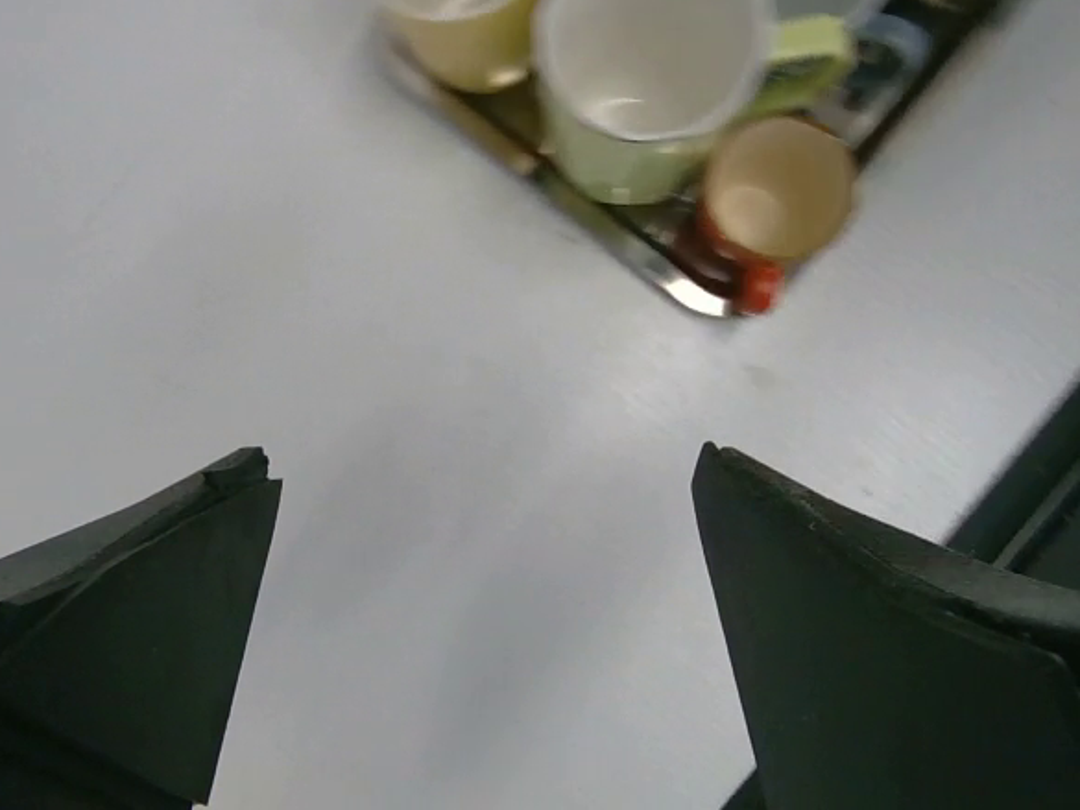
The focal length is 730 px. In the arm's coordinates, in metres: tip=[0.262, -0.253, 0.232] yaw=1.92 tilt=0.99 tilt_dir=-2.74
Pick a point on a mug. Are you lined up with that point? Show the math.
Mug: pixel (660, 39)
Going straight down, the gripper lands at: (528, 455)
Error right in the picture ≈ 0.055 m
Error up in the picture ≈ 0.159 m
Picture right, in the arm's axes = (cos(yaw), sin(yaw)) = (cos(1.92), sin(1.92)) = (-0.342, 0.940)
Picture up, in the arm's axes = (-sin(yaw), cos(yaw)) = (-0.940, -0.342)
Move = error right × picture right + error up × picture up = 0.055 × (-0.342, 0.940) + 0.159 × (-0.940, -0.342) = (-0.168, -0.003) m
Goal = tip + move = (0.262, -0.253) + (-0.168, -0.003) = (0.094, -0.256) m
Distance to move = √((-0.168)² + (-0.003)²) = 0.168 m
Lined up (within 0.02 m)? 0.168 ≥ 0.02, so no
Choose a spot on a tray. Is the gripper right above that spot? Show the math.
Tray: pixel (925, 24)
Going straight down, the gripper lands at: (528, 455)
Error right in the picture ≈ 0.201 m
Error up in the picture ≈ 0.215 m
Picture right, in the arm's axes = (cos(yaw), sin(yaw)) = (cos(1.92), sin(1.92)) = (-0.342, 0.940)
Picture up, in the arm's axes = (-sin(yaw), cos(yaw)) = (-0.940, -0.342)
Move = error right × picture right + error up × picture up = 0.201 × (-0.342, 0.940) + 0.215 × (-0.940, -0.342) = (-0.271, 0.115) m
Goal = tip + move = (0.262, -0.253) + (-0.271, 0.115) = (-0.009, -0.138) m
Distance to move = √((-0.271)² + 0.115²) = 0.294 m
Lined up (within 0.02 m)? 0.294 ≥ 0.02, so no
